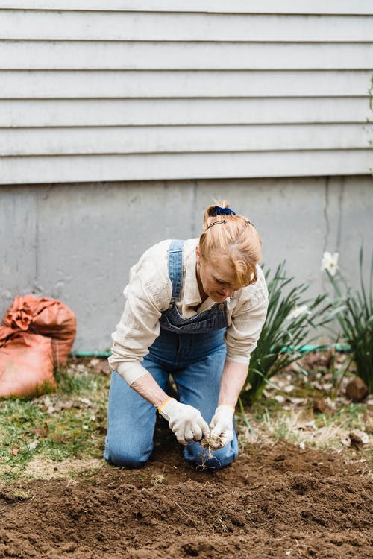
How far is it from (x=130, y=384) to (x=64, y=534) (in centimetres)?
77

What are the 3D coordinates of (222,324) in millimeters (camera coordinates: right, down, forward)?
(158, 197, 5361)

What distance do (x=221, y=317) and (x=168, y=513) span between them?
992 mm

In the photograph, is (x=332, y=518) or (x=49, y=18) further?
(x=49, y=18)

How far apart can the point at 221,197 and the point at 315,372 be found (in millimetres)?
1209

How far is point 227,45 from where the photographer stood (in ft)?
23.3

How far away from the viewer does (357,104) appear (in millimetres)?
7706

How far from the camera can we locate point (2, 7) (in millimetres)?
6395

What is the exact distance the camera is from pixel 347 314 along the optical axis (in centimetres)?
714

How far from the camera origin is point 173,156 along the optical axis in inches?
285

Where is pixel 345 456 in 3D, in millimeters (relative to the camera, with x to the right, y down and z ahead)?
(763, 852, 5915)

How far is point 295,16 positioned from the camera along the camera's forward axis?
7.23 m

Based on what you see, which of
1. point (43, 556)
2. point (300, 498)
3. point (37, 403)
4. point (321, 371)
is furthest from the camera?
point (321, 371)

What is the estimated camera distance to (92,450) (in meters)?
5.77

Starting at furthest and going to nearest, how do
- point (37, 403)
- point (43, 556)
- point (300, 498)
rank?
point (37, 403), point (300, 498), point (43, 556)

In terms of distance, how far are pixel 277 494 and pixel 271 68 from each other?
3.21 m

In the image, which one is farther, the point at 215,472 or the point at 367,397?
the point at 367,397

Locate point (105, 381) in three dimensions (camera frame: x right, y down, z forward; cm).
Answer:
(-46, 58, 700)

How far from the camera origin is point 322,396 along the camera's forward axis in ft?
23.6

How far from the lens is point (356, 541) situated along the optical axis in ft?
14.0

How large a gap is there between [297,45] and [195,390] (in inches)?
101

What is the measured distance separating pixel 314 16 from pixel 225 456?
3.01 m

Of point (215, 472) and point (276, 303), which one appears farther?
point (276, 303)
